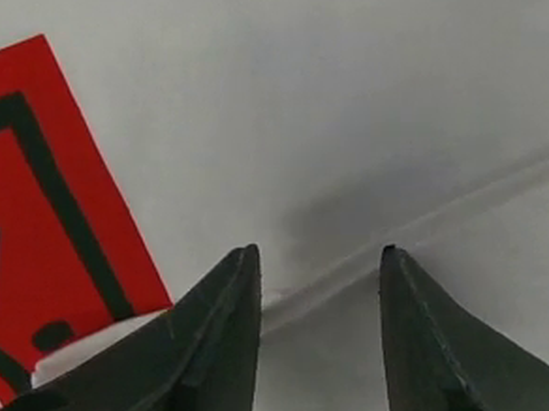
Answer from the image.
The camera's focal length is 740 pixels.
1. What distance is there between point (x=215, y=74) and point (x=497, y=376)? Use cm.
around 9.1 centimeters
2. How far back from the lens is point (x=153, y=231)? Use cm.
around 17.1 centimeters
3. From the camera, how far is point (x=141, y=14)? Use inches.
around 5.9 inches
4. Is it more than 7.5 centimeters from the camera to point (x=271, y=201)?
yes
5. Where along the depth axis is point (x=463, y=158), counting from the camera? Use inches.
around 5.9 inches
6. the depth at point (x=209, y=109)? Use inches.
around 6.1 inches
